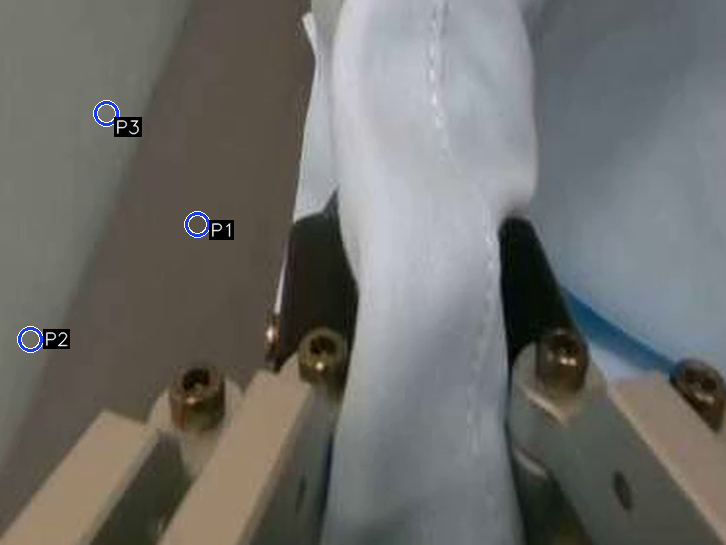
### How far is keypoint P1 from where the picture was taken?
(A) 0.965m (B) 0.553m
(B)

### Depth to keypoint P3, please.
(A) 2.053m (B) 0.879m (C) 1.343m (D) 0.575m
(D)

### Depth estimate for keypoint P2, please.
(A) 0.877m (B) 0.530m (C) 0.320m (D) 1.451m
(B)

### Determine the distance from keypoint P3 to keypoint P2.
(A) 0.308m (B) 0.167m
(B)

